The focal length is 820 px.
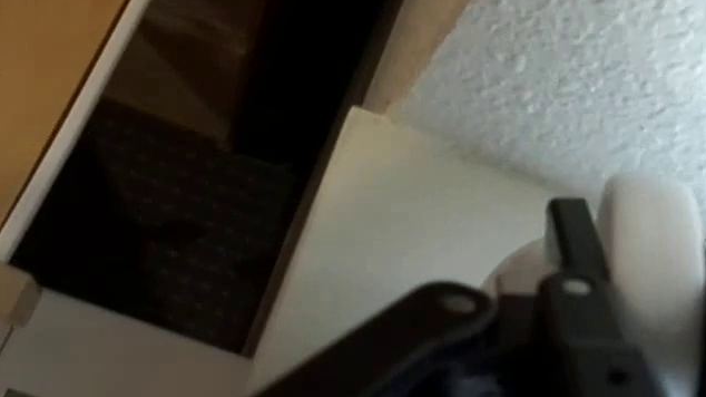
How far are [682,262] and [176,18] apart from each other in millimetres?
683

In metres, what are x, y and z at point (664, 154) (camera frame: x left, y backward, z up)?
(-0.111, -0.279, 0.016)

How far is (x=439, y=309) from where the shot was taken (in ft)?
0.388

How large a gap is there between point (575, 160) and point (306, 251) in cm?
10.6

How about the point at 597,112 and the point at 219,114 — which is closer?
the point at 597,112

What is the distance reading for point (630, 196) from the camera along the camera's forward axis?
0.144 m

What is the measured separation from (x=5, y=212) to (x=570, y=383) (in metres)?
0.314

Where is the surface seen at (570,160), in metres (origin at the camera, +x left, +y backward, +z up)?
(-0.083, -0.304, 0.015)

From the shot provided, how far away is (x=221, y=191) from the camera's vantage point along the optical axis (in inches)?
41.24

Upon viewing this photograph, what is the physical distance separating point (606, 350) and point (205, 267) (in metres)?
0.944

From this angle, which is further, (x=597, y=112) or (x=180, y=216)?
(x=180, y=216)

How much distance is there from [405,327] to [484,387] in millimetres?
16

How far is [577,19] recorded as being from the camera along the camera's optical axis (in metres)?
0.224

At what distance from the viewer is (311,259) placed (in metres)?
0.291

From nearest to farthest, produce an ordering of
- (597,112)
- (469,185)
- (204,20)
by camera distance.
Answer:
(597,112) → (469,185) → (204,20)

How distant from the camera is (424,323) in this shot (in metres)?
0.115

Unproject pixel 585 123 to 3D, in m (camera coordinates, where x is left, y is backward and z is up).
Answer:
(-0.081, -0.276, 0.026)

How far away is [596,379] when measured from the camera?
9.4 centimetres

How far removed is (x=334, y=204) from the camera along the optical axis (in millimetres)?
300

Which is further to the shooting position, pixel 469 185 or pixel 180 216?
pixel 180 216

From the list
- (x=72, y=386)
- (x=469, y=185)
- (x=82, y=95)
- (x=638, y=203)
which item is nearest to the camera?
(x=638, y=203)

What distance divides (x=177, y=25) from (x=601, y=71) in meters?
0.587

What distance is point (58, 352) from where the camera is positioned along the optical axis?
1.410 ft
